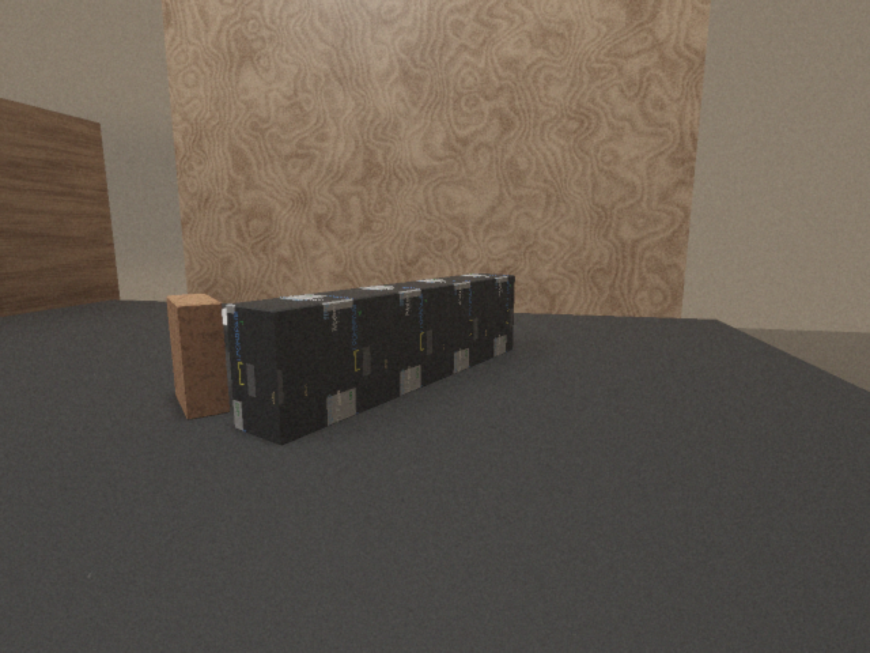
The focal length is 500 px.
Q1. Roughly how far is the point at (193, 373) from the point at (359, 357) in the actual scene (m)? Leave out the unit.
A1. 0.089

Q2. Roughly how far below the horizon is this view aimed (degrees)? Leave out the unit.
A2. 11

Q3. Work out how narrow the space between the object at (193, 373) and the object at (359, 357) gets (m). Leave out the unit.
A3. 0.024

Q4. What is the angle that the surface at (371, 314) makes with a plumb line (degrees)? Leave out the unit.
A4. 0

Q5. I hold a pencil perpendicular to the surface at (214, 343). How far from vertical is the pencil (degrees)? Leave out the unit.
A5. 90

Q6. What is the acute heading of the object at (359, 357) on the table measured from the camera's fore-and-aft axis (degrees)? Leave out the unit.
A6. 35

